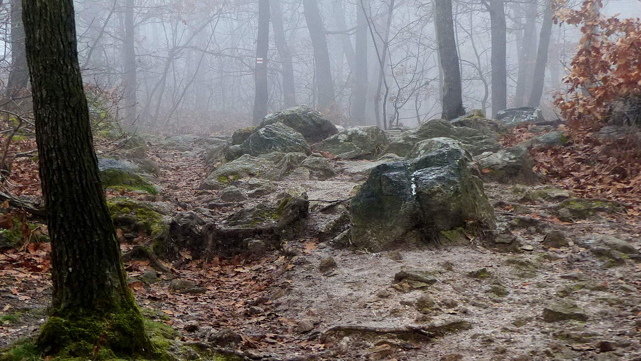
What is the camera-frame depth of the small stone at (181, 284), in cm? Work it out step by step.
Edge pixels: (170, 282), (196, 287)
Physical size across the line of sight ≈ 26.3 cm
Size in pixels = √((196 - 170)² + (287 - 282)²) = 26 px
Focal length ≈ 600 px
Depth = focal length × physical size / size in pixels = 600 × 26.3 / 26 = 606.9 cm
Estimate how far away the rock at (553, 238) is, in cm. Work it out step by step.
Edge pixels: (541, 242), (568, 242)
Physical size across the line of sight ≈ 28.4 cm
Size in pixels = 568 - 541 = 27 px
Depth = focal length × physical size / size in pixels = 600 × 28.4 / 27 = 631.1 cm
